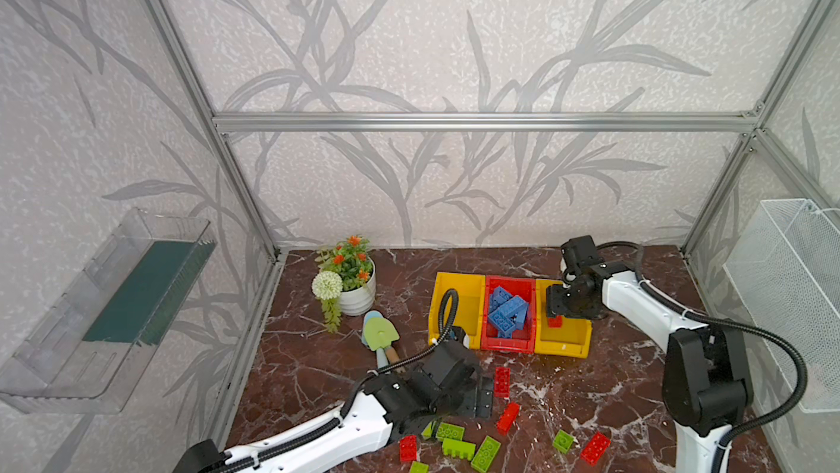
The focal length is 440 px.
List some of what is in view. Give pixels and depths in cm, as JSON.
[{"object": "red brick", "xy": [595, 448], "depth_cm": 86.0}, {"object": "blue brick", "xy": [503, 325], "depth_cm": 101.4}, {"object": "potted plant white pot", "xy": [345, 282], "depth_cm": 98.5}, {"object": "red brick", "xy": [502, 376], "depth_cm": 96.4}, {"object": "green brick diagonal", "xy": [486, 454], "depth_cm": 85.2}, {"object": "red brick", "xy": [507, 418], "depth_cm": 89.3}]
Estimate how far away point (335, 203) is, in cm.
115.5
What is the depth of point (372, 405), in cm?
54.8
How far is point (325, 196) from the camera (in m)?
1.137
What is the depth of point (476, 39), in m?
0.853
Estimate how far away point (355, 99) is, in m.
0.945
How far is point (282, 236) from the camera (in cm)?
123.5
